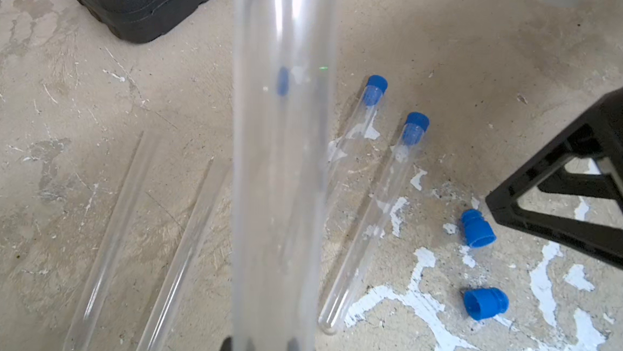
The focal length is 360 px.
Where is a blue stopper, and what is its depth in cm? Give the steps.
Position in the image: (485, 301)
Opposite edges: (465, 307), (507, 297)
Apparent size = √((507 - 465)² + (307 - 297)²) = 43 px
Actual size ≈ 2.5 cm
Depth = focal length · actual size / apparent size = 360 · 2.5 / 43 = 20.9 cm
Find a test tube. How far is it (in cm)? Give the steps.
Position in the image: (348, 283)
Opposite edges: (325, 332), (425, 116)
Apparent size = √((425 - 325)² + (332 - 116)²) = 238 px
Actual size ≈ 16.0 cm
Depth = focal length · actual size / apparent size = 360 · 16.0 / 238 = 24.2 cm
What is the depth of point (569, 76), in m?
0.30
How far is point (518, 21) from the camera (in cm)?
32.8
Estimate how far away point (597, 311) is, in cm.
21.8
